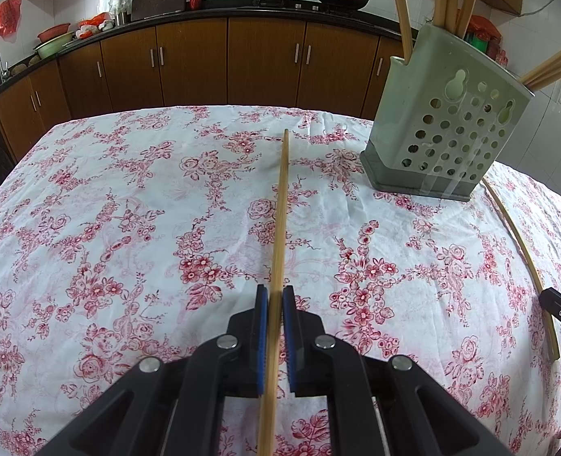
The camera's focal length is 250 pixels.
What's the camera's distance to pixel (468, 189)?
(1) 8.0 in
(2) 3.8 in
(1) 8.0 in
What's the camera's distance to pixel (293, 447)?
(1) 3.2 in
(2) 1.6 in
(1) 3.2 in
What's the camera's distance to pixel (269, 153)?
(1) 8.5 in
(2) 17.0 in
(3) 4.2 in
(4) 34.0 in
(1) 8.5 in
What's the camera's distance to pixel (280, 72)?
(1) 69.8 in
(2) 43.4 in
(2) 43.4 in
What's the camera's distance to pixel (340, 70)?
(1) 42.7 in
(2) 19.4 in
(1) 42.7 in
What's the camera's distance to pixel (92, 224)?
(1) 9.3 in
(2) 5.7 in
(2) 5.7 in
